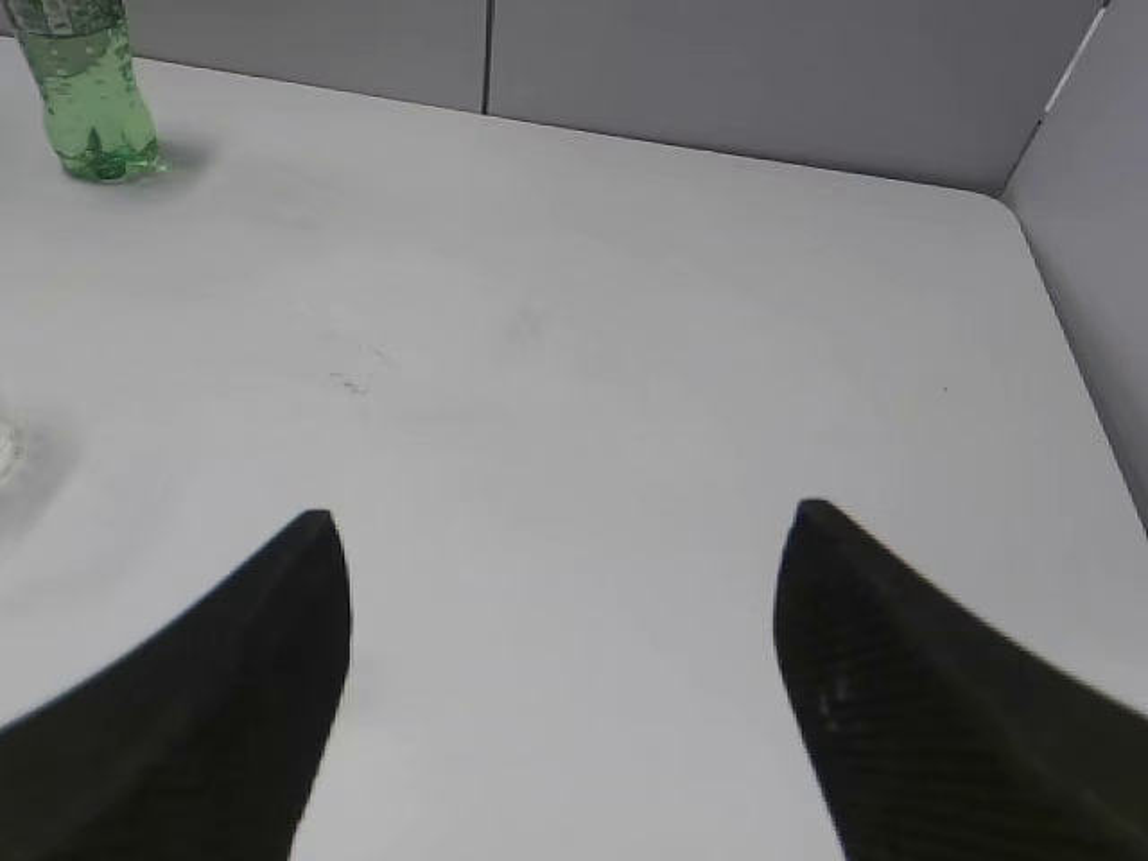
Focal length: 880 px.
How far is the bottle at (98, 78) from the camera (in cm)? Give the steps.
Real size ≈ 5.2 cm
Edge pixels: (42, 96), (131, 69)
Size in the image = √((131 − 42)² + (96 − 69)²) = 93 px
Depth = focal length × real size ÷ size in the image = 880 × 5.2 ÷ 93 = 49.2 cm
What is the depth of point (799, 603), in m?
0.114
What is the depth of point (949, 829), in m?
0.077
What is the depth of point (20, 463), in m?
0.405
